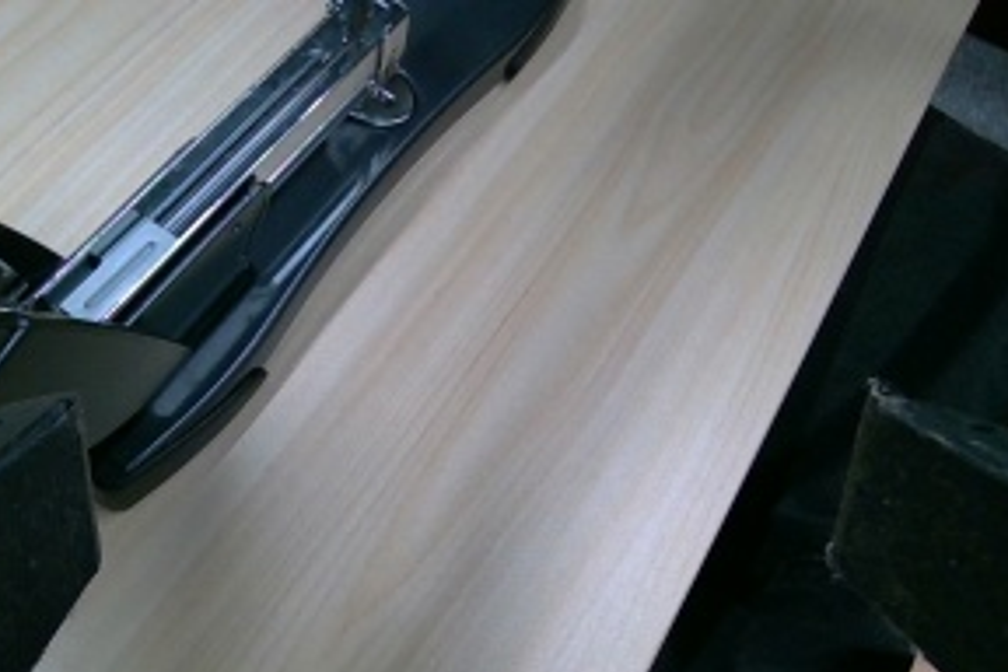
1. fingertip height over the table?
87mm
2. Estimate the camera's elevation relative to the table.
190mm
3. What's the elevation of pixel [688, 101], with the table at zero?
0mm
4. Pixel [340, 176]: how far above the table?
16mm
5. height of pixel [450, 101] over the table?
16mm
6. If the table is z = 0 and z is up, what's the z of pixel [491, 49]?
16mm
